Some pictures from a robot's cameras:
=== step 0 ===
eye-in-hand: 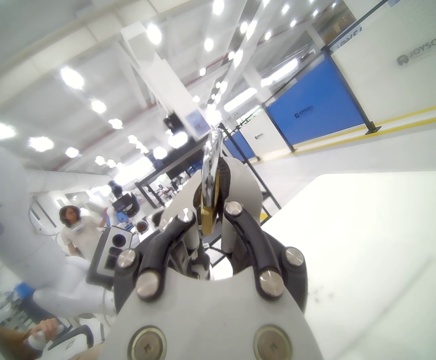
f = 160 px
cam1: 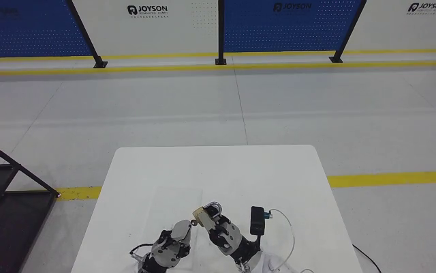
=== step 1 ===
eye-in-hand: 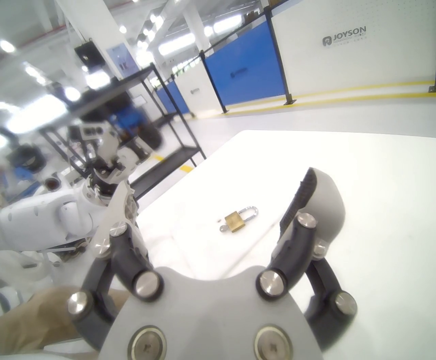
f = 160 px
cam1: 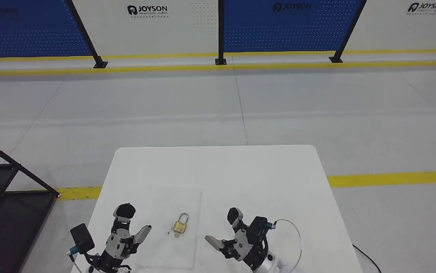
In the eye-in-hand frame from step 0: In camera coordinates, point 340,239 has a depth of 1.2 ft.
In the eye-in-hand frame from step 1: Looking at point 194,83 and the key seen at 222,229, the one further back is point 194,83.
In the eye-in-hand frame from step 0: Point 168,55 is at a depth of 13.0 ft.
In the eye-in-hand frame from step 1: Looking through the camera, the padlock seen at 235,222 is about 1.2 ft away.
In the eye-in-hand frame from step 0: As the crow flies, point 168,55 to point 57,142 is 12.3 ft.
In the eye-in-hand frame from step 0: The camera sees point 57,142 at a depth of 13.8 ft.
